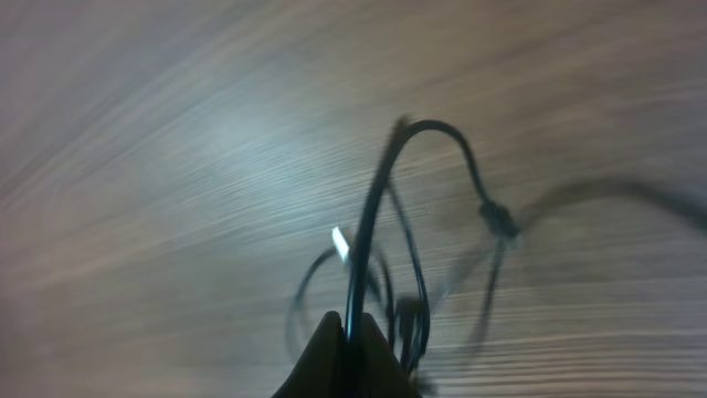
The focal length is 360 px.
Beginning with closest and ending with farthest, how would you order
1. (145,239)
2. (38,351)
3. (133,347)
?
(145,239) < (133,347) < (38,351)

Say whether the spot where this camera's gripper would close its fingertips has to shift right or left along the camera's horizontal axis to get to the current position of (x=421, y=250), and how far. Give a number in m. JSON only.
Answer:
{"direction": "right", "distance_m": 0.048}

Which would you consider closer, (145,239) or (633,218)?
(633,218)

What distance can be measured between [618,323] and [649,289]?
0.084ft

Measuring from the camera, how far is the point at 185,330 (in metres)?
0.355

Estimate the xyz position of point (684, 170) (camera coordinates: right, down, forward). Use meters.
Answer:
(0.169, -0.014, 0.180)

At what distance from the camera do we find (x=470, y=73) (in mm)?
213

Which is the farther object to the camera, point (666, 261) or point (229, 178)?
point (229, 178)

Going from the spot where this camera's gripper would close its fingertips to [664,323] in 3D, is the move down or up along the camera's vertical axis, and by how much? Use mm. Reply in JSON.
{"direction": "down", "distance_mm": 34}

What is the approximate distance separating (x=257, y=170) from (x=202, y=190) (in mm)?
65

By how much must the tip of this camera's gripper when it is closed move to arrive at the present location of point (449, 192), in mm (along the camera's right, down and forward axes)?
(63, -38, 134)

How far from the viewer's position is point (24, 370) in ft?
1.684

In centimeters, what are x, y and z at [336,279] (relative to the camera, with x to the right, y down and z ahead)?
(-1.1, 6.2, 27.4)

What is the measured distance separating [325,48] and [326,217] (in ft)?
0.393

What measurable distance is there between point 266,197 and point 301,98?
8.2cm

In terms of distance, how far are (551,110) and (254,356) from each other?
0.303m

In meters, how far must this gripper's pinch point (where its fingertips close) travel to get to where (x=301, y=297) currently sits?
0.205

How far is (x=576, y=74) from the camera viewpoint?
19.2cm

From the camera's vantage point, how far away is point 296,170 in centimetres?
27.2

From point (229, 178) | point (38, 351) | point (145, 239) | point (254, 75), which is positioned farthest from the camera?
point (38, 351)

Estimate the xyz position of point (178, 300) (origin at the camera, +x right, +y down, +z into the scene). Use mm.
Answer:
(-170, 101, 352)

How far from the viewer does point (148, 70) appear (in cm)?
31.9

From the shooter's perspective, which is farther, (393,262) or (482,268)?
(393,262)

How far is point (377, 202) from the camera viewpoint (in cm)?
25.0

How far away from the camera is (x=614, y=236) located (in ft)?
0.644

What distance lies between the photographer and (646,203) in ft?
0.617

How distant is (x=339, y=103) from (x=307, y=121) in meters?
0.029
